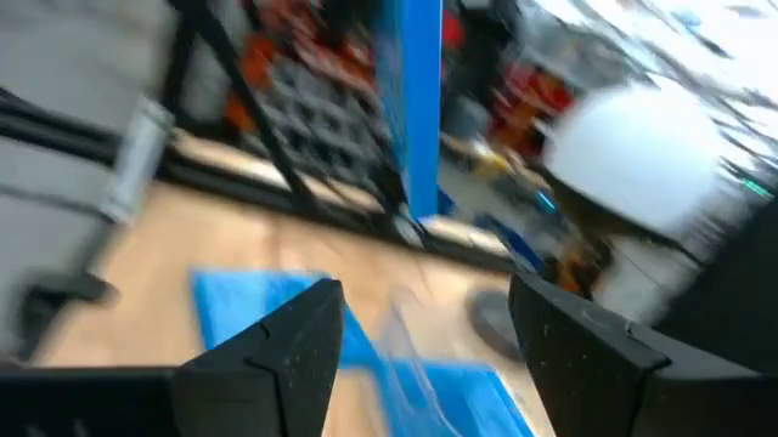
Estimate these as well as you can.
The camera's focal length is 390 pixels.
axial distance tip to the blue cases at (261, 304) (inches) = 10.4
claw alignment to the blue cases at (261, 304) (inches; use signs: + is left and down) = [5.8, 6.8]
